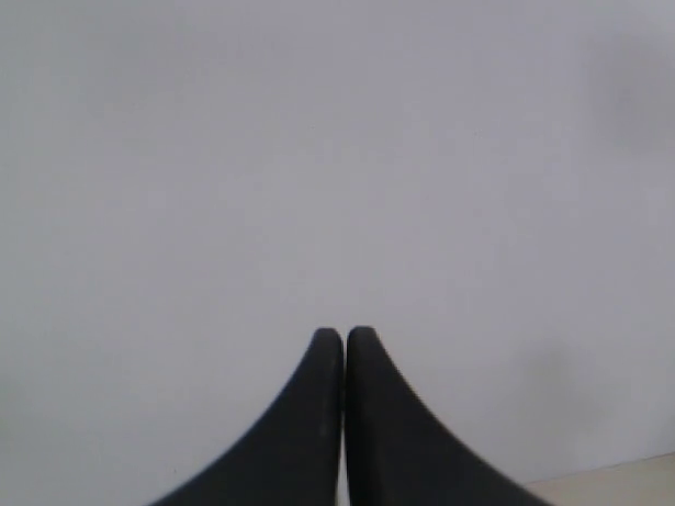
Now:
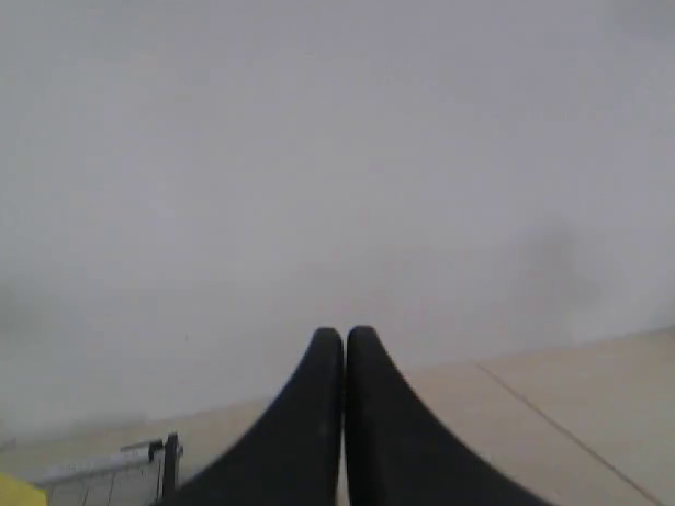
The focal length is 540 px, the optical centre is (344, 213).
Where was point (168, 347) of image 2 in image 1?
[157, 475]
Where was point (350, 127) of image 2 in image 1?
[346, 245]
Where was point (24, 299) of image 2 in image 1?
[15, 423]
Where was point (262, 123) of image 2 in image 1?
[262, 242]
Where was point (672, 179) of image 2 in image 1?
[661, 293]
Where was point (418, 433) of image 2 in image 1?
on the gripper
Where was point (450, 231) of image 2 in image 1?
[446, 346]
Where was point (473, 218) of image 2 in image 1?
[469, 334]
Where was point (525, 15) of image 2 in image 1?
[506, 142]
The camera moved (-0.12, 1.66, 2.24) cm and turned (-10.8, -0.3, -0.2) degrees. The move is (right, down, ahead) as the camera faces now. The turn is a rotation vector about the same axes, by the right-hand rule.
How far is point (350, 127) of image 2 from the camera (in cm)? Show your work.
Match in image 1: (346, 245)
Lens distortion: small
Without the rotation = (346, 245) rotated by (10.8, 0.3, 0.2) degrees = (349, 143)
Disparity in y = 143 - 127 = 16 px
Pixels from centre = 143 - 213 = -70 px
Depth = (focal length × move down - pixels from centre × move ahead) / disparity = (540 × 1.66 - (-70) × 2.24) / 16 = (896.4 - (-156.8)) / 16 = 1053.2 / 16 = 65.8 cm
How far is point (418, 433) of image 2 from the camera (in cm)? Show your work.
Match in image 1: it moves with the camera, so can't triangulate
Depth ≈ 7.7 cm
